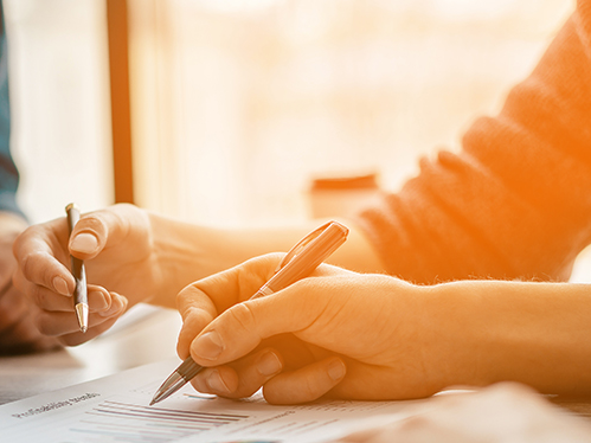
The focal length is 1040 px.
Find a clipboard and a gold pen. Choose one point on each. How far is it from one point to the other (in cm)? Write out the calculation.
Clipboard: pixel (123, 440), depth ≈ 44.1 cm
Gold pen: pixel (275, 283), depth ≈ 55.5 cm
Offset across the image ≈ 10.6 cm
Depth offset = 55.5 - 44.1 = 11.4 cm
Straight-line distance = √(offset across the image² + depth offset²) = √(10.6² + 11.4²) = 15.6 cm
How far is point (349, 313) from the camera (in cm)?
50.2
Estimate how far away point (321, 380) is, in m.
0.511
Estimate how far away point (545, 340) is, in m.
0.505
